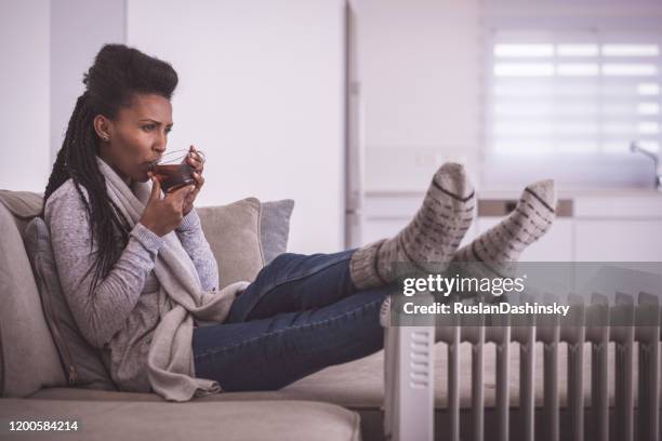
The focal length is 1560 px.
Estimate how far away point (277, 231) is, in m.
3.896
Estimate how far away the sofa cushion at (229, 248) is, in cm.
373.7
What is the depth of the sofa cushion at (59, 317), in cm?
316.0
